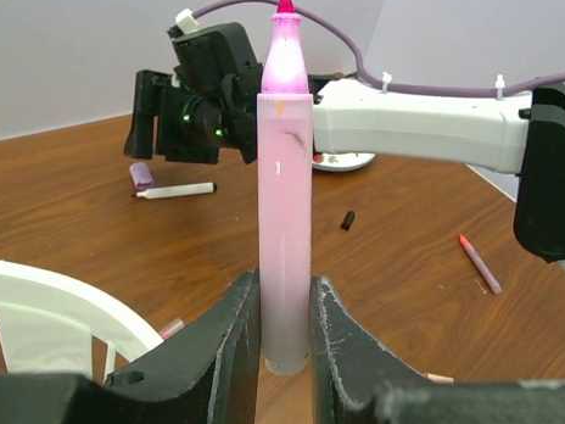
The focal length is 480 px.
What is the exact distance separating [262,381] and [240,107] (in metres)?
0.269

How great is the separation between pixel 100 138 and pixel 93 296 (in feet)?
1.395

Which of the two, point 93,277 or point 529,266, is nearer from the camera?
point 93,277

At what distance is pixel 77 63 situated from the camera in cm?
65.2

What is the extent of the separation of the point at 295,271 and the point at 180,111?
432mm

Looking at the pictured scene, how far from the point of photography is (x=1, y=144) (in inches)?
25.39

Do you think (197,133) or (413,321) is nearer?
(197,133)

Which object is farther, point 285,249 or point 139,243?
point 139,243

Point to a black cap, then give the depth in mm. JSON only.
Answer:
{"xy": [347, 221], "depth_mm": 658}

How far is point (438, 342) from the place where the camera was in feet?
1.791

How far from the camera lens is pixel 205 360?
8.3 centimetres

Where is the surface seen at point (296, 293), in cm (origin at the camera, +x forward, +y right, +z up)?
(13.1, 0.4, -2.2)

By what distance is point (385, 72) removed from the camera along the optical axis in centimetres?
100.3

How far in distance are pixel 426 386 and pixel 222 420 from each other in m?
0.063

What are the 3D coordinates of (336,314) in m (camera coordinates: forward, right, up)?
(0.106, 0.012, -0.023)

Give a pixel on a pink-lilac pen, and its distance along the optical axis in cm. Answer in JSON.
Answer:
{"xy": [481, 263], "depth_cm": 64.4}

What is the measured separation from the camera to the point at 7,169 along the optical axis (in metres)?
0.614

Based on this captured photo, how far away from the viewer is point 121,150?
68.2cm

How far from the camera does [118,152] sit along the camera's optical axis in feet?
2.225
